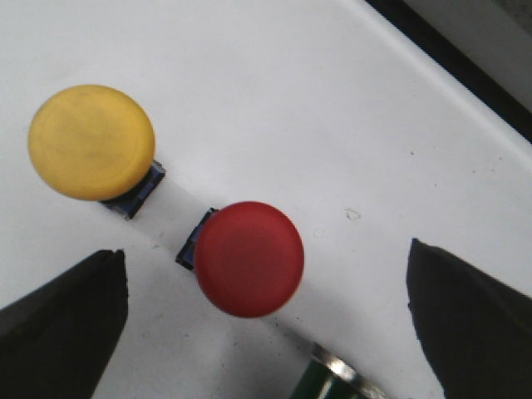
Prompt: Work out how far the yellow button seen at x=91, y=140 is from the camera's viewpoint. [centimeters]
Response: 13 cm

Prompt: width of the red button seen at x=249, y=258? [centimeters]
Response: 4 cm

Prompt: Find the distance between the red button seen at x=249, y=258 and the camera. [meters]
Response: 0.14 m

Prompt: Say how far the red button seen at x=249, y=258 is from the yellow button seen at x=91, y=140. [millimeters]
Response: 64 mm

